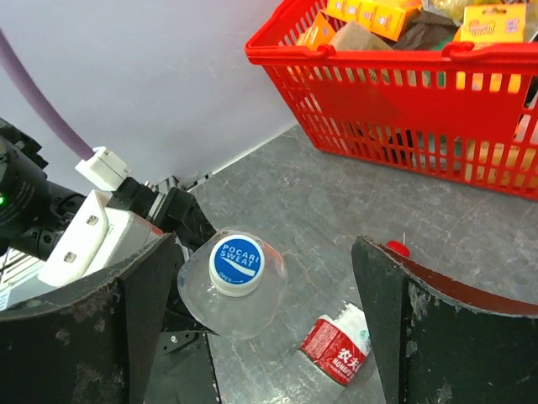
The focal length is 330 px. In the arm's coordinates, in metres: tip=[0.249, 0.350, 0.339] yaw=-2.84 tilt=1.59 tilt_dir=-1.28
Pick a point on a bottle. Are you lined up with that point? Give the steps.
Bottle: at (334, 348)
Spot straight below the gripper: (372, 386)
Offset right in the image ~ -0.026 m
Offset up in the image ~ 0.030 m
Image right, in the arm's axes = (cos(yaw), sin(yaw)) = (cos(-2.84), sin(-2.84)) = (-0.955, -0.297)
Image up, in the arm's axes = (-sin(yaw), cos(yaw)) = (0.297, -0.955)
Move = offset right * image right + offset up * image up = -0.026 * (-0.955, -0.297) + 0.030 * (0.297, -0.955) = (0.034, -0.021) m
Target = tip + move = (0.249, 0.350) + (0.034, -0.021) = (0.283, 0.329) m
Distance to move = sqrt(0.034**2 + (-0.021)**2) = 0.040 m
Lined up (within 0.02 m)? 0.040 >= 0.02, so no
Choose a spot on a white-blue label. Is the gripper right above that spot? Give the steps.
White-blue label: at (238, 260)
Spot straight below the gripper: (372, 386)
Offset right in the image ~ -0.024 m
Offset up in the image ~ 0.008 m
Image right, in the arm's axes = (cos(yaw), sin(yaw)) = (cos(-2.84), sin(-2.84)) = (-0.955, -0.297)
Image up, in the arm's axes = (-sin(yaw), cos(yaw)) = (0.297, -0.955)
Move = offset right * image right + offset up * image up = -0.024 * (-0.955, -0.297) + 0.008 * (0.297, -0.955) = (0.025, -0.001) m
Target = tip + move = (0.249, 0.350) + (0.025, -0.001) = (0.274, 0.349) m
Distance to move = sqrt(0.025**2 + (-0.001)**2) = 0.025 m
Lined up (within 0.02 m)? 0.025 >= 0.02, so no
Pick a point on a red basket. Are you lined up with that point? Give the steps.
Red basket: at (435, 114)
Spot straight below the gripper: (372, 386)
Offset right in the image ~ 0.151 m
Offset up in the image ~ 0.242 m
Image right, in the arm's axes = (cos(yaw), sin(yaw)) = (cos(-2.84), sin(-2.84)) = (-0.955, -0.297)
Image up, in the arm's axes = (-sin(yaw), cos(yaw)) = (0.297, -0.955)
Move = offset right * image right + offset up * image up = 0.151 * (-0.955, -0.297) + 0.242 * (0.297, -0.955) = (-0.072, -0.276) m
Target = tip + move = (0.249, 0.350) + (-0.072, -0.276) = (0.177, 0.074) m
Distance to move = sqrt((-0.072)**2 + (-0.276)**2) = 0.285 m
Lined up (within 0.02 m)? 0.285 >= 0.02, so no
